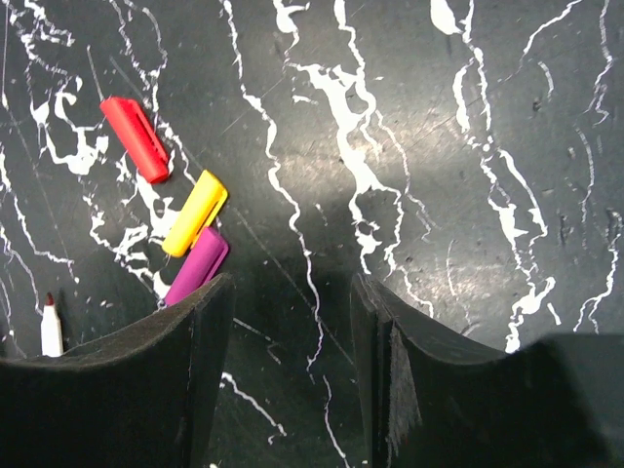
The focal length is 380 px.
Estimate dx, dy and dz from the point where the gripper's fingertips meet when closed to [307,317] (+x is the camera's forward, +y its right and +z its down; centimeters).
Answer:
(3.7, 0.6, 2.2)

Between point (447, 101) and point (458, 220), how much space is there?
5.4cm

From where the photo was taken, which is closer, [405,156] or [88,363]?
[88,363]

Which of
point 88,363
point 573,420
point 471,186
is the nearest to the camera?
point 573,420

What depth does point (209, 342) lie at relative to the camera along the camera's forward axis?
0.349 feet

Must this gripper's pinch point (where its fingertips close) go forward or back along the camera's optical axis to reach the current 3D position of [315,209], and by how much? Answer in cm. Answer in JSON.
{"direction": "forward", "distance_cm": 3.1}

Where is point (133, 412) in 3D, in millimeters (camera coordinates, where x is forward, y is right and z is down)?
(60, -28, 28)

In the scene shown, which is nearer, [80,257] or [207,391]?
[207,391]

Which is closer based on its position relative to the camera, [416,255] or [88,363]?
[88,363]

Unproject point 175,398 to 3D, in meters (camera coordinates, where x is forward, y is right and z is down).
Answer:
(0.080, -0.029, 0.034)

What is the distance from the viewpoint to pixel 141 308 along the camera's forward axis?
0.19 metres

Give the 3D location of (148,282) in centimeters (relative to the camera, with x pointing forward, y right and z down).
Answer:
(19.0, -8.2, 2.2)

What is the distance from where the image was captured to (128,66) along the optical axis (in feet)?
0.59

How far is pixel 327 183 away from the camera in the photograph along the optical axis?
17.9 cm

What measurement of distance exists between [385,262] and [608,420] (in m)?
0.15

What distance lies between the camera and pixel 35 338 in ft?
0.65

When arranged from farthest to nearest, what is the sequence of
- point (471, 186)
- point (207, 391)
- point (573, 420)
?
1. point (471, 186)
2. point (207, 391)
3. point (573, 420)

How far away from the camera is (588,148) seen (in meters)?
0.17

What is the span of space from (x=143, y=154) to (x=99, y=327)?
9.2 centimetres

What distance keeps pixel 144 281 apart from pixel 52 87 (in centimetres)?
10.4

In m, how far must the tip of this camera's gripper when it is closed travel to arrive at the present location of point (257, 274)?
0.04

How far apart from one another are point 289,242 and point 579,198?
13.4 cm

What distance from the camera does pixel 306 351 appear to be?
0.616ft

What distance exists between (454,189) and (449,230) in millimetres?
19

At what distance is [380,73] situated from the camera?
17.2cm

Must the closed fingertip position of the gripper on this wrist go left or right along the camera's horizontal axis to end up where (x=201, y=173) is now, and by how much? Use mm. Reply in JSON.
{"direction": "left", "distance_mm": 45}

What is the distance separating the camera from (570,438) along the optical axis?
34 mm
